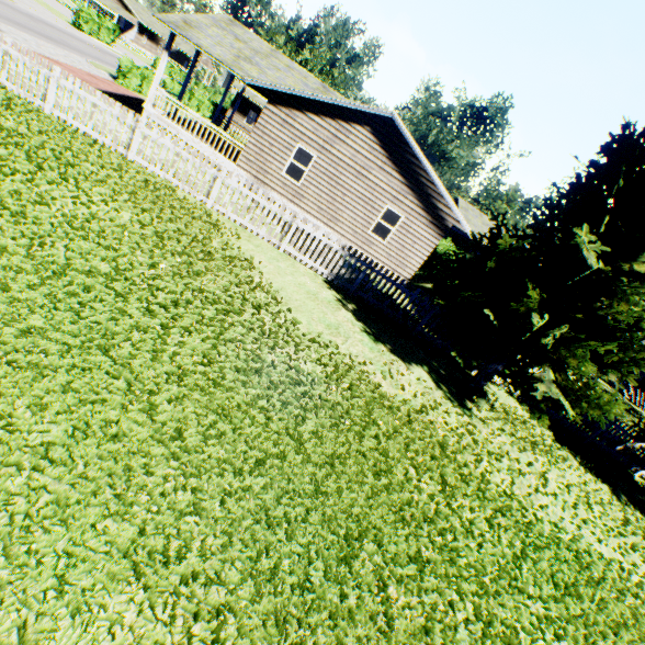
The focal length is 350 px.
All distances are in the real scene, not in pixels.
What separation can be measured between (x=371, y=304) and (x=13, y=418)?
9187mm

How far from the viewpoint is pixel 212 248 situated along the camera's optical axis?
25.4 feet

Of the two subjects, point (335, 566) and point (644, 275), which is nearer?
point (335, 566)

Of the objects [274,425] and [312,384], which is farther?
[312,384]

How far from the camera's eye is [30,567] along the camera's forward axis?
222 cm

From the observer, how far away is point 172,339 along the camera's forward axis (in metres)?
4.59

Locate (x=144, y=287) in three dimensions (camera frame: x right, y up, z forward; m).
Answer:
(-2.61, 0.51, 5.04)

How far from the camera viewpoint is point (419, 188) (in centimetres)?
1618

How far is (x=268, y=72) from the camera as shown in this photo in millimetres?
16308

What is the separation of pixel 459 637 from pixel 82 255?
21.1 ft

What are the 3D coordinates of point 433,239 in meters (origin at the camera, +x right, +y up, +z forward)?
(5.34, 4.04, 17.01)

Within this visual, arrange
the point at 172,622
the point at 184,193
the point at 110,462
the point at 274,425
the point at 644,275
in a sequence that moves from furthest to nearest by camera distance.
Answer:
1. the point at 184,193
2. the point at 644,275
3. the point at 274,425
4. the point at 110,462
5. the point at 172,622

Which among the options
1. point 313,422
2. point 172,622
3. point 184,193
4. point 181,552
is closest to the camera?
point 172,622

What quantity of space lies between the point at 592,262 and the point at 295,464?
6742 millimetres

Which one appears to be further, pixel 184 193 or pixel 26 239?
pixel 184 193

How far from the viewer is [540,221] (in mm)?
7810

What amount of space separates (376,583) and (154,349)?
350 centimetres

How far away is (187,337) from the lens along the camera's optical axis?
15.9 feet

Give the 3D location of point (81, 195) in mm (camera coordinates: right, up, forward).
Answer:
(-4494, 2370, 6333)

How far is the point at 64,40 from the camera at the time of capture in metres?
27.6

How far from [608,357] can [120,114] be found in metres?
13.1

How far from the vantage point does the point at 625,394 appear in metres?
36.2

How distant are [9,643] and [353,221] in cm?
1686
